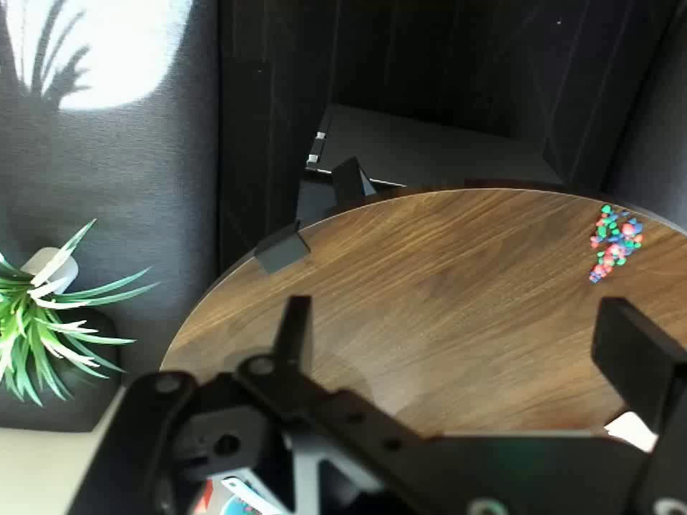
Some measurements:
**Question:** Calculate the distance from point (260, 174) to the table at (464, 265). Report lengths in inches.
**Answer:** 36.2 in

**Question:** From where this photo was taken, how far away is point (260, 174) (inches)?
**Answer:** 52.7 in

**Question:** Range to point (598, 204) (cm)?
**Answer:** 48.2 cm

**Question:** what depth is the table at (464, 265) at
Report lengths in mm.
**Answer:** 509 mm

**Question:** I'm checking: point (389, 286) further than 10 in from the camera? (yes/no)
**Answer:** yes

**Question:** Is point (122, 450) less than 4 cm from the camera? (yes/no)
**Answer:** no

